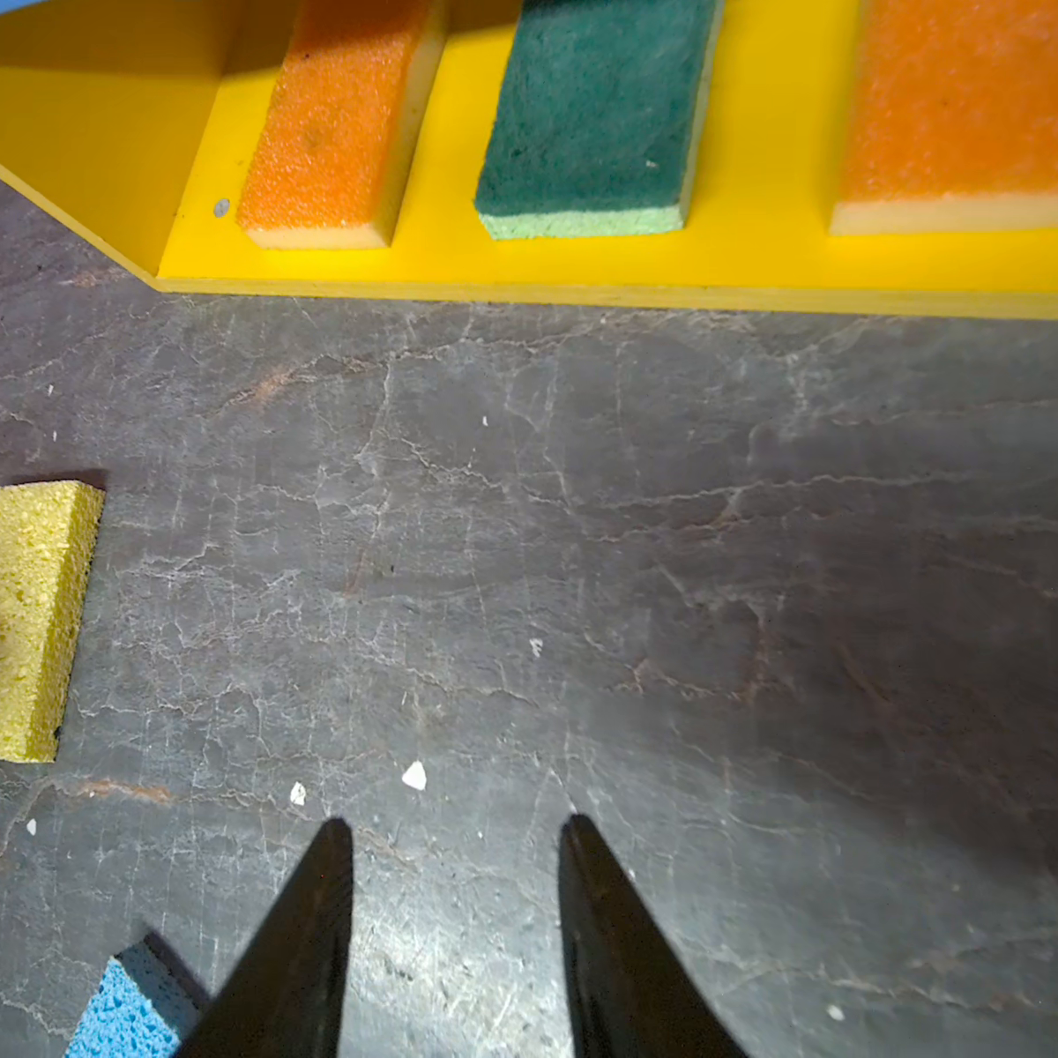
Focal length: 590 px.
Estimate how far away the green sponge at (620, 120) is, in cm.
21.0
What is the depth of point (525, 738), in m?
0.19
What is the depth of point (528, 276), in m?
0.22
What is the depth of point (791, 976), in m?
0.15
